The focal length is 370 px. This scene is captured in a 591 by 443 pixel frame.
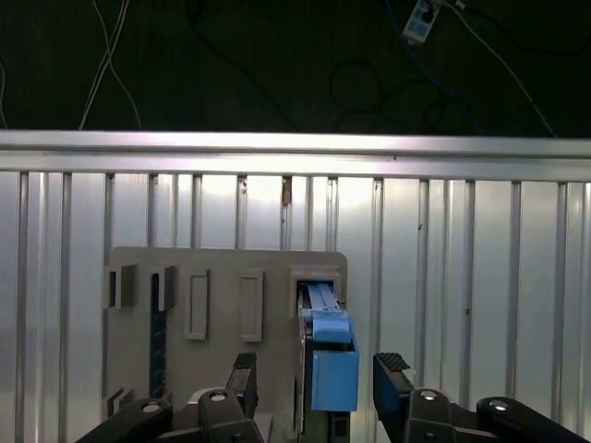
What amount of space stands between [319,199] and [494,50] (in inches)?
45.16

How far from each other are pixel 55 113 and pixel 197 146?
1.149 meters

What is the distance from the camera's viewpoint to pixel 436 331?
0.318 metres

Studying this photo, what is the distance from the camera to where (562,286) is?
315 millimetres

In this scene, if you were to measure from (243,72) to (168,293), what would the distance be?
3.356ft

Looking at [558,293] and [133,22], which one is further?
[133,22]

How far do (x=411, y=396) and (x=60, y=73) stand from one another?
4.765ft

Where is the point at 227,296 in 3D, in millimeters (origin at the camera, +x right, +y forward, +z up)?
(-56, 313, -61)

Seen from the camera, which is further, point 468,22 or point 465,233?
point 468,22

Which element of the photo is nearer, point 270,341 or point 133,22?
point 270,341

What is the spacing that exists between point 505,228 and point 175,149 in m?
0.299

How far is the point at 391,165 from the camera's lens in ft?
1.048

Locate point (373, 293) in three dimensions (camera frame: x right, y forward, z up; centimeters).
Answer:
(7.0, 32.1, -6.0)

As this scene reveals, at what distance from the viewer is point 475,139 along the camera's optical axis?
315 millimetres

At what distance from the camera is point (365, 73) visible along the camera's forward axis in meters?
1.152

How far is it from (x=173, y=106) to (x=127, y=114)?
151mm

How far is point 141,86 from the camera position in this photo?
1179 mm

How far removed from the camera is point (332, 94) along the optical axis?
1.157 metres

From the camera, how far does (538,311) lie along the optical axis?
315mm

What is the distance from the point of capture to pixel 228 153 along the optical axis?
326mm

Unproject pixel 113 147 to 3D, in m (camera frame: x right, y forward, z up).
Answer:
(-0.161, 0.326, 0.070)
